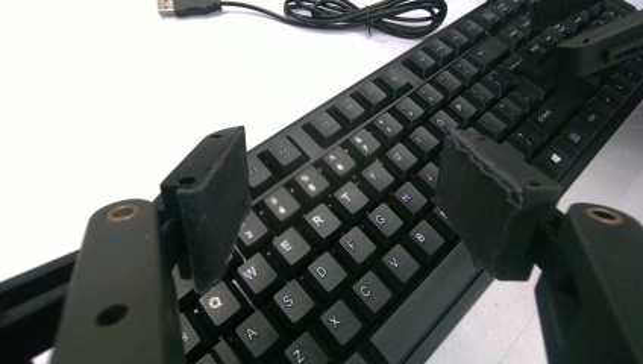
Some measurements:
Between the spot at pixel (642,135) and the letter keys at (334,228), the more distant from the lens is the spot at pixel (642,135).
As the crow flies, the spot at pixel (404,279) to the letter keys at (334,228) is 4 centimeters.
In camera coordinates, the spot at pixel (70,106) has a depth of 20 centimeters.
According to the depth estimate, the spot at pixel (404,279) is 15 centimeters from the camera.
